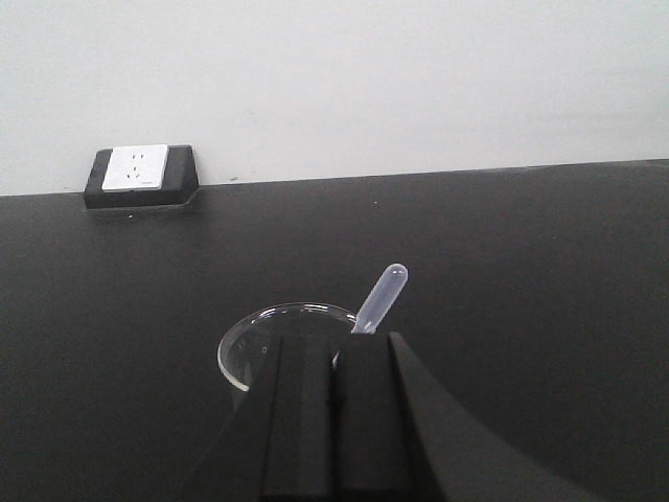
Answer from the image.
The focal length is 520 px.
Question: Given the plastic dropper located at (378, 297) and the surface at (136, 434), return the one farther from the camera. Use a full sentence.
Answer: Of the pair the plastic dropper located at (378, 297) and the surface at (136, 434), the one farther out is the surface at (136, 434).

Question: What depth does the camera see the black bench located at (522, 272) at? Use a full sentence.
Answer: In this image, the depth of the black bench located at (522, 272) is roughly 504 mm.

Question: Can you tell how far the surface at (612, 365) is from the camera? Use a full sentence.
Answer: The range from the camera to the surface at (612, 365) is 370 mm.

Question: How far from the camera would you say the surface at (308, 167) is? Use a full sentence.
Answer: From where the picture was taken, the surface at (308, 167) is about 835 mm away.

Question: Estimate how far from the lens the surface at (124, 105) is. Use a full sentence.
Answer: From where the picture was taken, the surface at (124, 105) is about 792 mm away.

